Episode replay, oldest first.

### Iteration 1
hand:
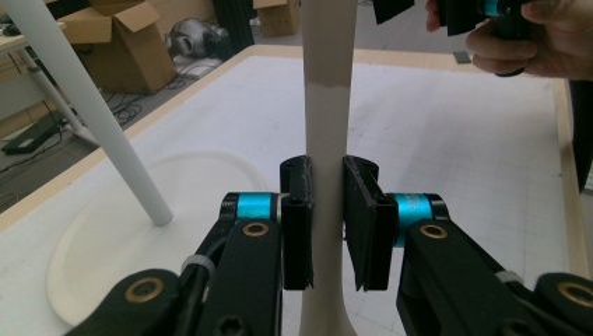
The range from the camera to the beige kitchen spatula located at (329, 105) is 3 inches.
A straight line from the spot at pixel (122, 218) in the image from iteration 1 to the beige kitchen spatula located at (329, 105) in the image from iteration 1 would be 12 inches long.
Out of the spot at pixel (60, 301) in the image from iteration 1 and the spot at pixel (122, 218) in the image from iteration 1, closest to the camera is the spot at pixel (60, 301) in the image from iteration 1.

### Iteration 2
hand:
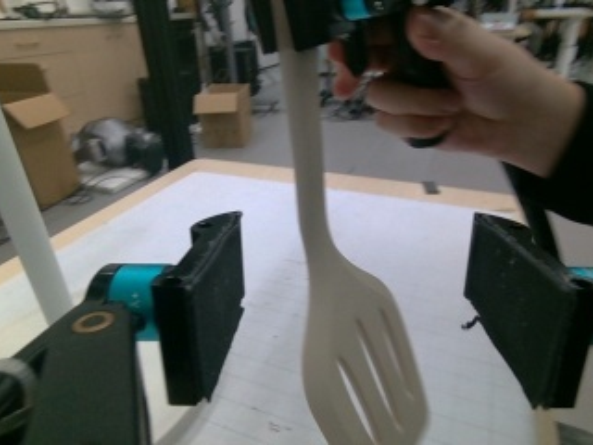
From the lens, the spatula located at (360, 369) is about 7 inches away.

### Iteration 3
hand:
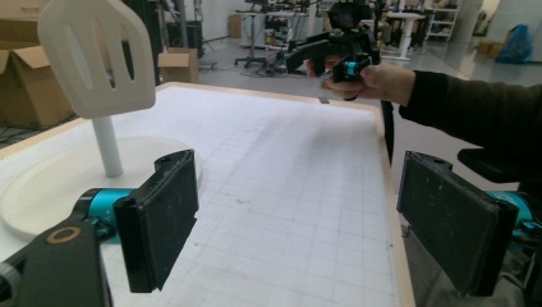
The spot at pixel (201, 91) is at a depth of 27 inches.
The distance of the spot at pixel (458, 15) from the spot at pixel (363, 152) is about 235 inches.
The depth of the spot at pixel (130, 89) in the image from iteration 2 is 124 inches.
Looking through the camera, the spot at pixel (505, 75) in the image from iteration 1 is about 11 inches away.
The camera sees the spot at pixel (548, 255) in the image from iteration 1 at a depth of 9 inches.
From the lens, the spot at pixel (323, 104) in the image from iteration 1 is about 3 inches away.
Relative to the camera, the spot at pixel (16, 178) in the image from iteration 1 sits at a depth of 61 inches.
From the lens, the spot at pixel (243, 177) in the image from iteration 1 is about 13 inches away.
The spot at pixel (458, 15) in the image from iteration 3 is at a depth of 191 inches.
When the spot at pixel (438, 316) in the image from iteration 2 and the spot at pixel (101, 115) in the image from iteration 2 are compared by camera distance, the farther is the spot at pixel (101, 115) in the image from iteration 2.
